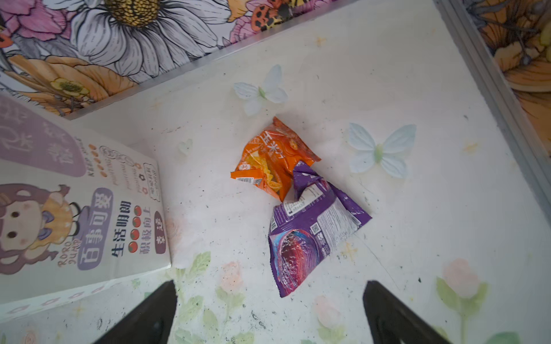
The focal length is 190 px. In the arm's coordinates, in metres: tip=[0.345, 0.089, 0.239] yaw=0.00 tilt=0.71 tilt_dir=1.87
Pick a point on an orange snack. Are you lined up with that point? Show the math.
Orange snack: at (274, 151)
Spot straight below the gripper: (299, 250)
Offset right in the image ≈ -0.034 m
Offset up in the image ≈ 0.135 m
Image right, in the arm's axes = (cos(yaw), sin(yaw)) = (cos(0.00), sin(0.00)) = (1.000, 0.000)
Image up, in the arm's axes = (-sin(yaw), cos(yaw)) = (0.000, 1.000)
Move = offset right × image right + offset up × image up = -0.034 × (1.000, 0.000) + 0.135 × (0.000, 1.000) = (-0.034, 0.135) m
New position = tip + move = (0.345, 0.089) + (-0.034, 0.135) = (0.311, 0.224) m
Length of the move = √((-0.034)² + 0.135²) = 0.139 m
Lined up (within 0.02 m)? 0.139 ≥ 0.02, so no
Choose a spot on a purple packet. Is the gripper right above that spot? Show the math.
Purple packet: at (312, 224)
Spot straight below the gripper: (299, 250)
Offset right in the image ≈ 0.018 m
Offset up in the image ≈ 0.031 m
Image right, in the arm's axes = (cos(yaw), sin(yaw)) = (cos(0.00), sin(0.00)) = (1.000, 0.000)
Image up, in the arm's axes = (-sin(yaw), cos(yaw)) = (0.000, 1.000)
Move = offset right × image right + offset up × image up = 0.018 × (1.000, 0.000) + 0.031 × (0.000, 1.000) = (0.018, 0.031) m
New position = tip + move = (0.345, 0.089) + (0.018, 0.031) = (0.363, 0.120) m
Length of the move = √(0.018² + 0.031²) = 0.036 m
Lined up (within 0.02 m)? 0.036 ≥ 0.02, so no
